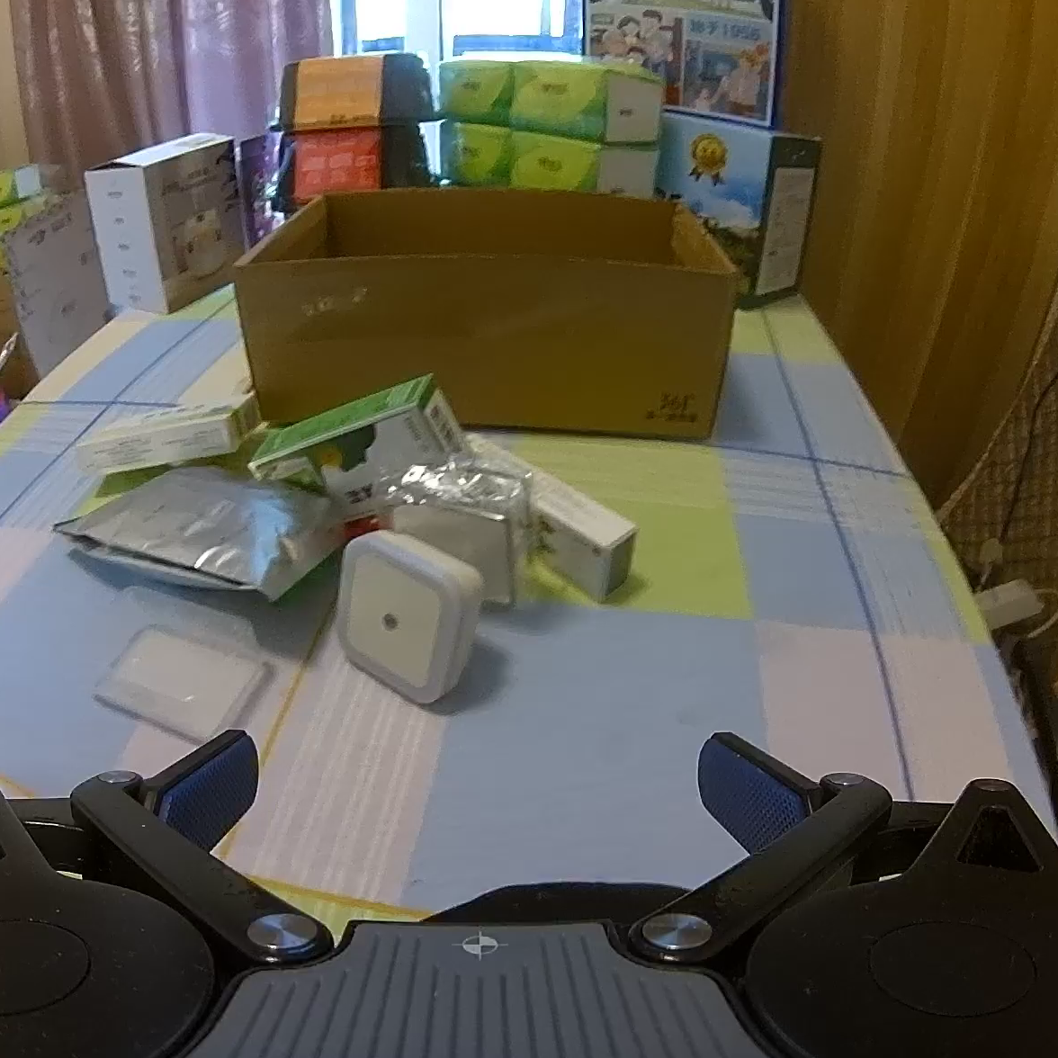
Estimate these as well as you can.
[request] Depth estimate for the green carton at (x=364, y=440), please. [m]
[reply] 0.333
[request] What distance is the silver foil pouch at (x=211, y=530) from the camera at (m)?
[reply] 0.319
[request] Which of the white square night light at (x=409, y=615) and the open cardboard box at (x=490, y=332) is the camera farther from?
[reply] open cardboard box
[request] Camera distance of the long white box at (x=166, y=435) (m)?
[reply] 0.400
